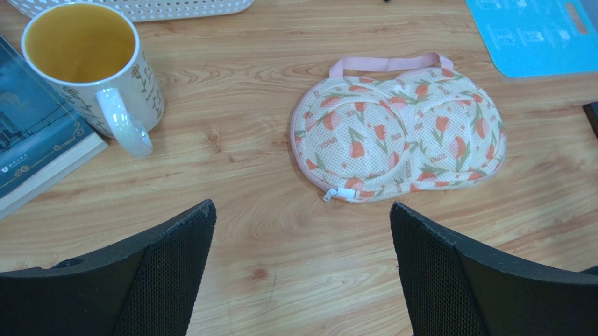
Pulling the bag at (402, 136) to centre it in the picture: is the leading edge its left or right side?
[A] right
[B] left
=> [B]
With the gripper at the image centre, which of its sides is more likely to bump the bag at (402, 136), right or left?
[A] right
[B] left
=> [A]
